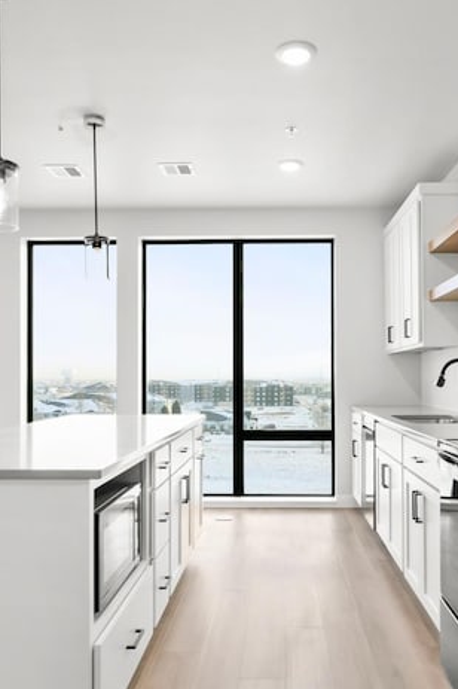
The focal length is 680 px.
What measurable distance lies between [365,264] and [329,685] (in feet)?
12.8

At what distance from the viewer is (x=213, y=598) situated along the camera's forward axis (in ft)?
11.6

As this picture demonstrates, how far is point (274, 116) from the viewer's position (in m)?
3.76

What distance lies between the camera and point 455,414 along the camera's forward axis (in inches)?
182

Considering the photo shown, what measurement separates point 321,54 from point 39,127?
1798mm

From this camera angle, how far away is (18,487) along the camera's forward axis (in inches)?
79.4

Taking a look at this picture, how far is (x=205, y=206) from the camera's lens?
19.1ft

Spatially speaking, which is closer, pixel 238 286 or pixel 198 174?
pixel 198 174

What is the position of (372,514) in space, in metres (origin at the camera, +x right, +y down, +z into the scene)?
(0.98, 1.14, 4.62)

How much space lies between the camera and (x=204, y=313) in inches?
238

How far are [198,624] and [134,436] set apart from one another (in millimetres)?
946

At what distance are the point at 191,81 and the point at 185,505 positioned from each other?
2.26 metres

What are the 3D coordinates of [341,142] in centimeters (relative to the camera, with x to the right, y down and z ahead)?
(70, -125, 416)

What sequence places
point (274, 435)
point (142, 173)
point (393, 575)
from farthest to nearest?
point (274, 435) → point (142, 173) → point (393, 575)

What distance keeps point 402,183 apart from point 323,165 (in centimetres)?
80

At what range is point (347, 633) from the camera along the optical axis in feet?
10.0

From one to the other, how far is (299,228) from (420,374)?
162 cm

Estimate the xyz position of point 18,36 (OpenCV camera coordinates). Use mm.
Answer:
(-869, -1281, 2864)

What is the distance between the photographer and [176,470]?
3589mm

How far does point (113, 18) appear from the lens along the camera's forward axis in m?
2.71

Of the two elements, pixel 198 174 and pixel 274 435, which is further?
pixel 274 435

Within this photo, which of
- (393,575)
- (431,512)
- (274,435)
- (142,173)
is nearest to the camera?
(431,512)

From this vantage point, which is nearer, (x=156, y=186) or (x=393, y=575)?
(x=393, y=575)
